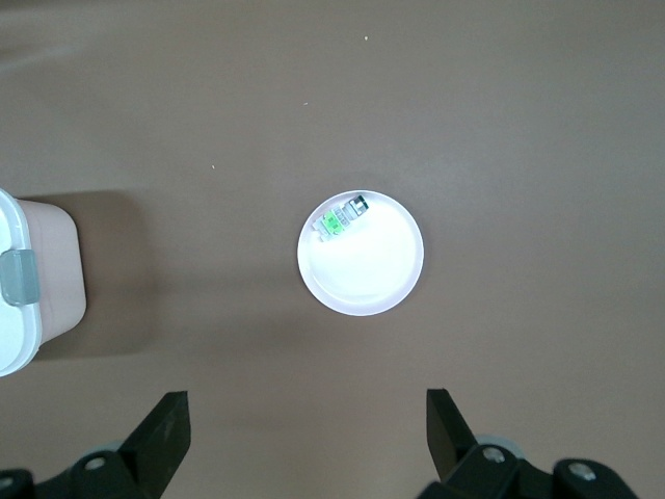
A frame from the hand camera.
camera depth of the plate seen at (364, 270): 23.9 in.
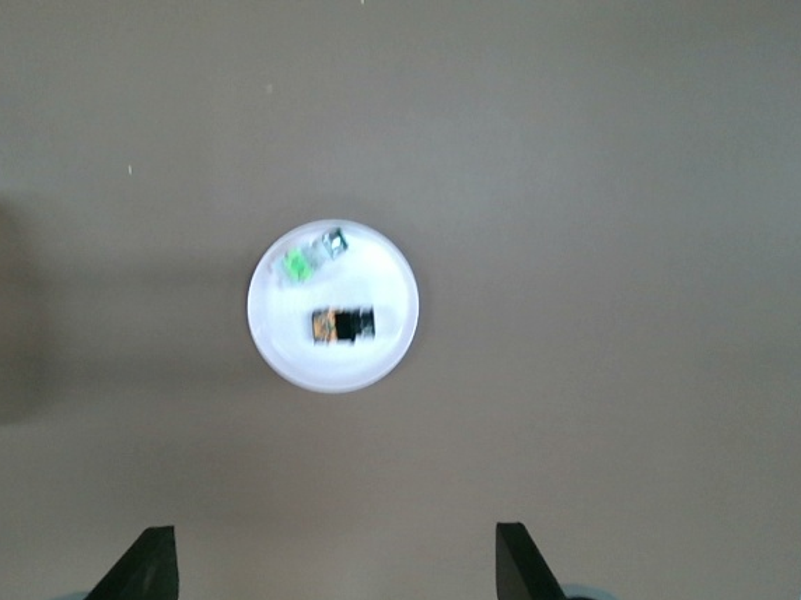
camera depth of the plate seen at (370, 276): 23.4 in.
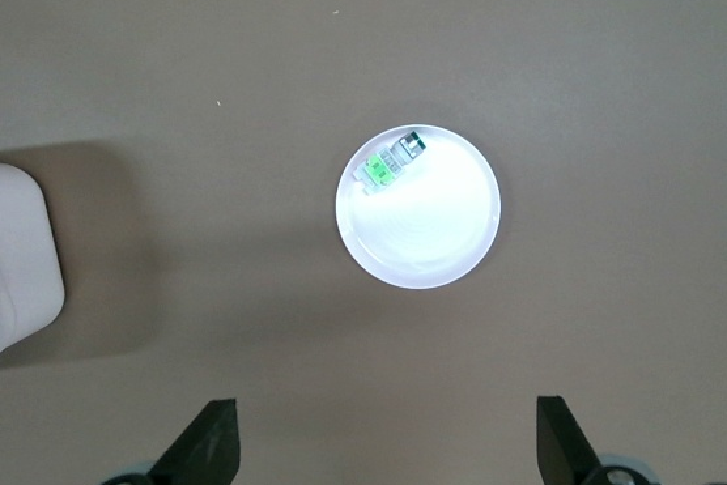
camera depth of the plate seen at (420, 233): 23.0 in.
